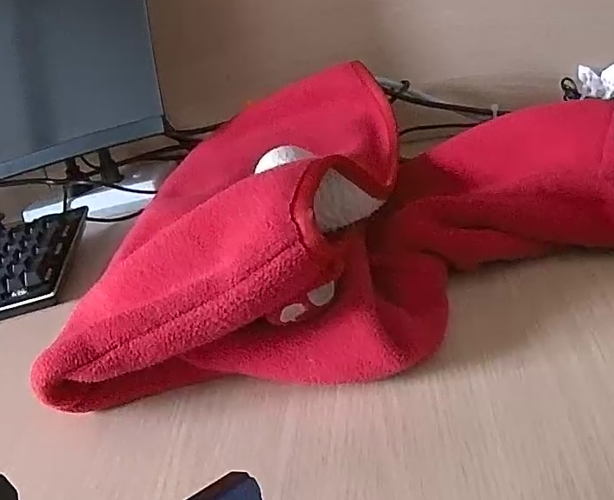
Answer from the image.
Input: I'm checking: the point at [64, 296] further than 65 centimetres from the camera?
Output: No.
